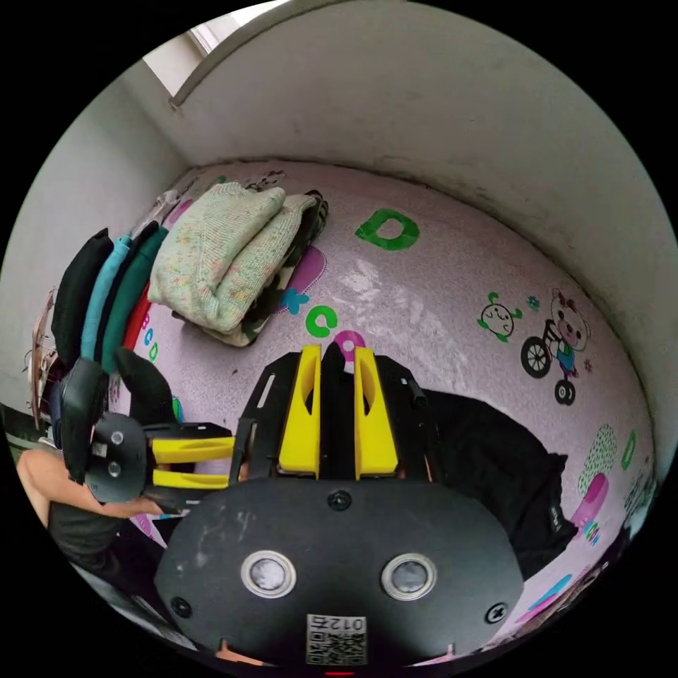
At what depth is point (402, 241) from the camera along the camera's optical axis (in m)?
0.232

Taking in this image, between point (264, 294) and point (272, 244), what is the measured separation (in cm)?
5.9

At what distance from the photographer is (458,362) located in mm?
180

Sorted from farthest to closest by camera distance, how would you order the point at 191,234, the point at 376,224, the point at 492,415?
the point at 376,224, the point at 191,234, the point at 492,415

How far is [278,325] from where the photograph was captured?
0.236m

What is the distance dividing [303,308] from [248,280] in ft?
0.255

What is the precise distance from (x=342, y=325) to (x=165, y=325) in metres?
0.353

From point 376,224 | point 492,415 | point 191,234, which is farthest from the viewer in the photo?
point 376,224

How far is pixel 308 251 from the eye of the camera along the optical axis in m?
0.260

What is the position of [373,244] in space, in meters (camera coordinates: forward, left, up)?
(0.240, -0.047, 0.132)

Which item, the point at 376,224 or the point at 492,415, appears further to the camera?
the point at 376,224

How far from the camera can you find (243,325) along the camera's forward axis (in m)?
0.208

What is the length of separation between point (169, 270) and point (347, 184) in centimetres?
32.0

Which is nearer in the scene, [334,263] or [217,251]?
[217,251]

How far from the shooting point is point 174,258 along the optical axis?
0.166 m

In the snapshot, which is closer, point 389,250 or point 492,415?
point 492,415

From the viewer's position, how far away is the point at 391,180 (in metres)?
0.274

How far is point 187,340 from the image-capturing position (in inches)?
10.58

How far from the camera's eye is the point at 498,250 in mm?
199

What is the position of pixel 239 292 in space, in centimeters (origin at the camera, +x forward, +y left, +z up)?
(17.0, 9.3, 4.9)

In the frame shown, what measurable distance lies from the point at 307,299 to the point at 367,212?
0.556 ft

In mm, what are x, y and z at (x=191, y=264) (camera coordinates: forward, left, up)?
(162, 153, 84)

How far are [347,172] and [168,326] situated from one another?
0.461m
